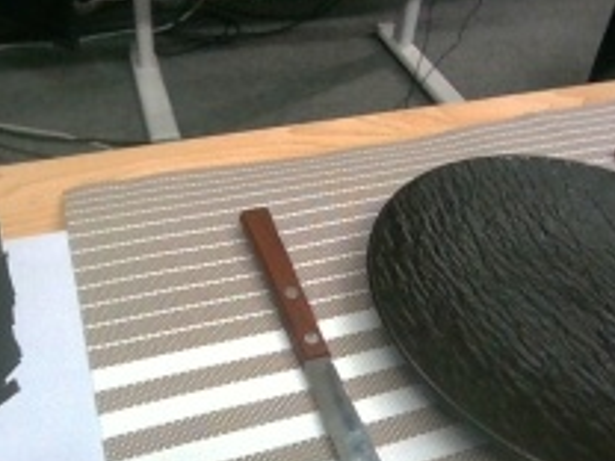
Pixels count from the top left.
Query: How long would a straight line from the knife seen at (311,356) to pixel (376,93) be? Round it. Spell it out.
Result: One hundred fifty-seven centimetres
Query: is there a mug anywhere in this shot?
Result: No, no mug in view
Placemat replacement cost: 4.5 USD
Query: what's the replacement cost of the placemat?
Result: 4.5 USD
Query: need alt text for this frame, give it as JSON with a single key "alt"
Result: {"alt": "A brown-handled knife beside a dark textured plate on a striped placemat"}
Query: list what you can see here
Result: A knife with a brown handle, a dark textured plate, a striped placemat, a wooden table edge, a white sheet with a black shape on it, and pale metal legs and cables on a grey floor behind.
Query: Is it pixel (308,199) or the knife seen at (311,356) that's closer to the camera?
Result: The knife seen at (311,356)
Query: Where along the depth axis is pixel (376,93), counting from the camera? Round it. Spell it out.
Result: One hundred seventy-seven centimetres
